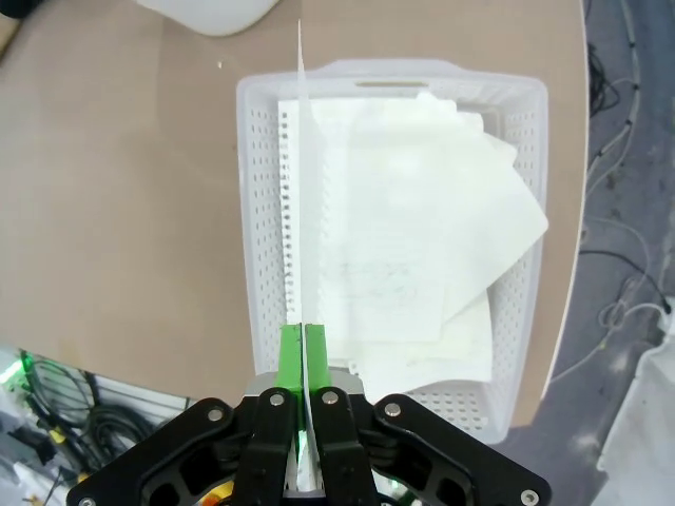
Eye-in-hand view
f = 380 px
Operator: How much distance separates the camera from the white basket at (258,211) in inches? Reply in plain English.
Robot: Depth: 11.0 inches.
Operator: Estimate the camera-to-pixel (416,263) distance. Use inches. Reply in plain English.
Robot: Somewhere near 12.4 inches.
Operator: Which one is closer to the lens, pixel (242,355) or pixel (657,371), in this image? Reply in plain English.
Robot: Pixel (242,355) is closer.
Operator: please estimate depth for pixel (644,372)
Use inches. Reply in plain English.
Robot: Maybe 42.6 inches.
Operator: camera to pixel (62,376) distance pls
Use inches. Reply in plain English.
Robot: Pixel (62,376) sits about 25.0 inches away.
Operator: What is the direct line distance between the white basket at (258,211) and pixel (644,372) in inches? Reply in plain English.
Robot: Just about 60.6 inches.
